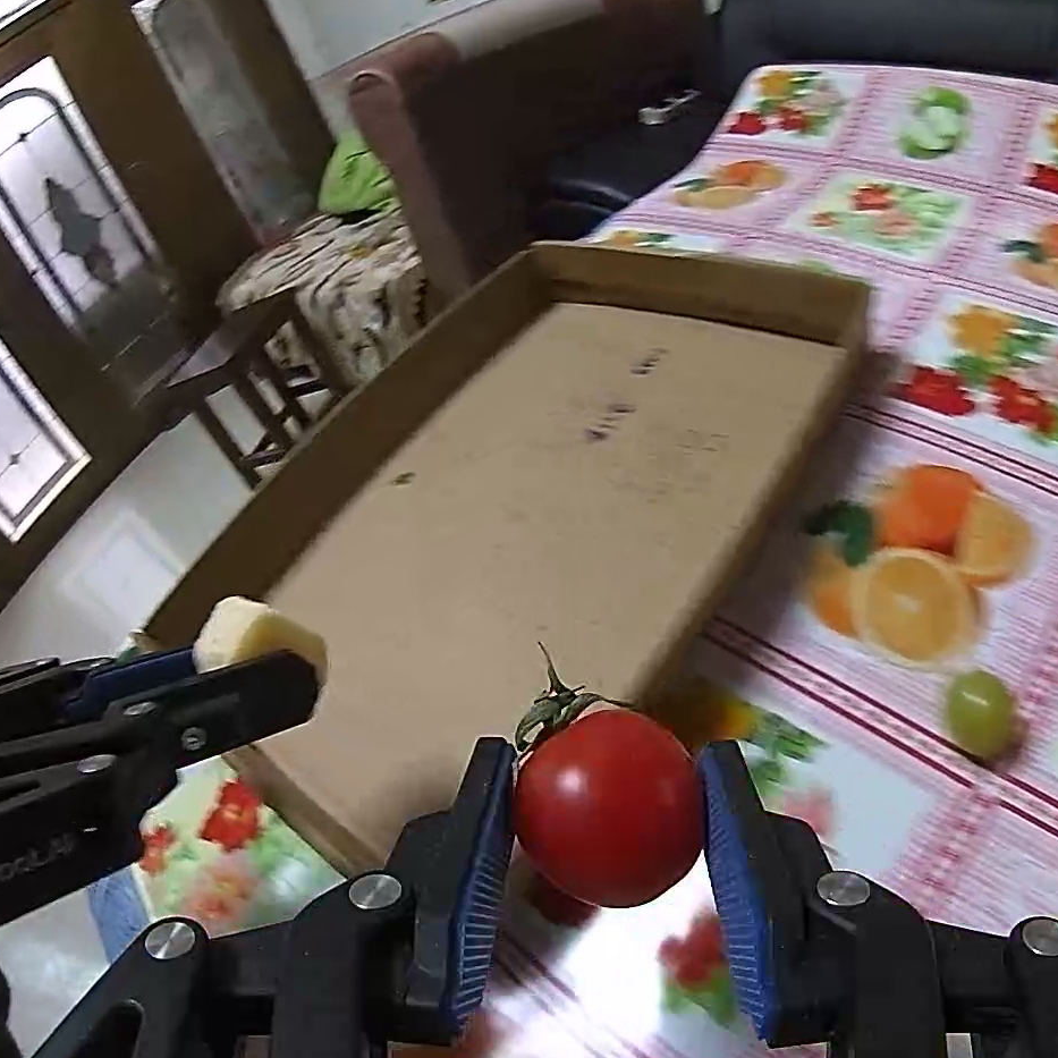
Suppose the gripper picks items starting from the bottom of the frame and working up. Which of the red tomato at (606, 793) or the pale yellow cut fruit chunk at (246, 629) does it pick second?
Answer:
the pale yellow cut fruit chunk
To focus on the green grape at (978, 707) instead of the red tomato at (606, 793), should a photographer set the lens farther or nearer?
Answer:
farther
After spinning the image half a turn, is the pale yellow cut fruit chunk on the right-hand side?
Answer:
yes
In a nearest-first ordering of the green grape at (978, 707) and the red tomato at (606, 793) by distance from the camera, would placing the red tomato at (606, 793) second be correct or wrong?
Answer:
wrong
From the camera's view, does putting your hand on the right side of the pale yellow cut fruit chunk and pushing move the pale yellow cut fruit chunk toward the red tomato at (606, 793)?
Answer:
no
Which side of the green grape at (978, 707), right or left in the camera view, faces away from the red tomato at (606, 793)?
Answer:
right
